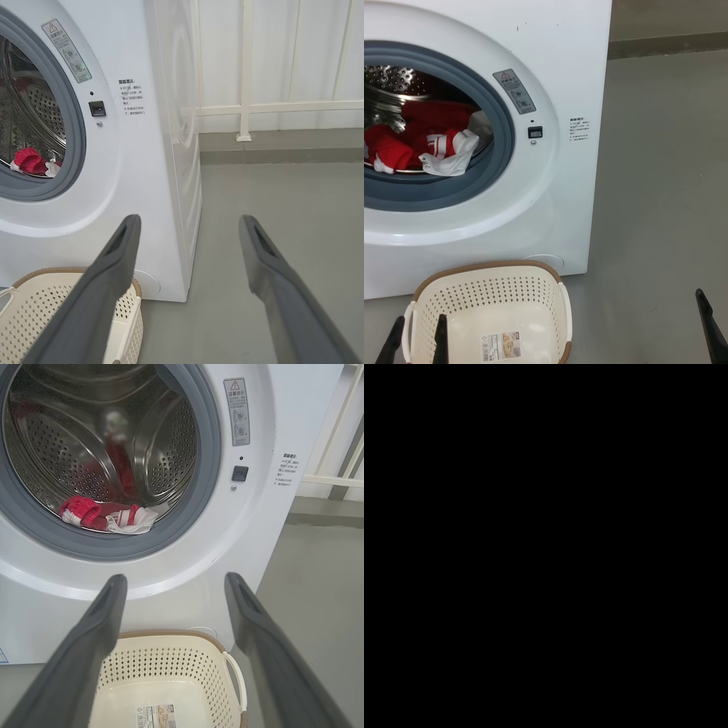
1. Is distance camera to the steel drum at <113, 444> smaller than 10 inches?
nope
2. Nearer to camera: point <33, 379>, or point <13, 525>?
point <13, 525>
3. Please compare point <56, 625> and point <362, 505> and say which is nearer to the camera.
point <56, 625>
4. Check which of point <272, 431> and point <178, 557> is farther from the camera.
point <178, 557>
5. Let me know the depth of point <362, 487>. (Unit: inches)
62.5
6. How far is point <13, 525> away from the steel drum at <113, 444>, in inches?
15.6
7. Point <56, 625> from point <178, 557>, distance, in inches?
11.0
